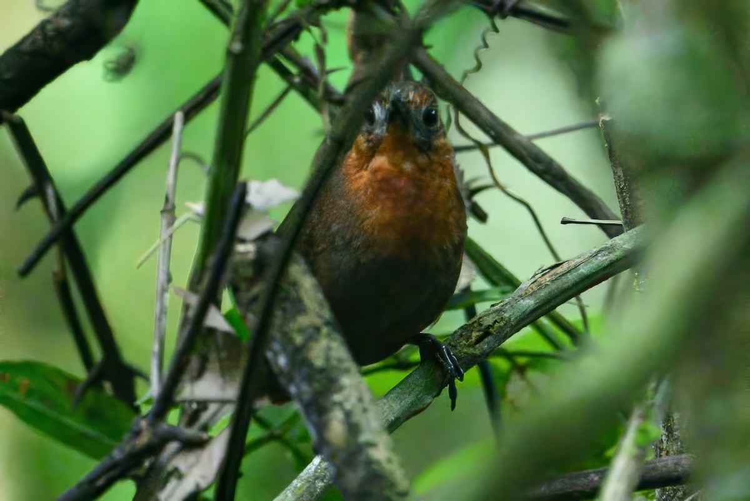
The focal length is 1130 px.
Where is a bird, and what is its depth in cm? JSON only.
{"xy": [390, 231], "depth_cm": 35.6}
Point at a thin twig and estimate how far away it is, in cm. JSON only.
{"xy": [164, 260], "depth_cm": 31.8}
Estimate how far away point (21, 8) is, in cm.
39.4
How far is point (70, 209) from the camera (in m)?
0.388
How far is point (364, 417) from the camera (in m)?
0.223
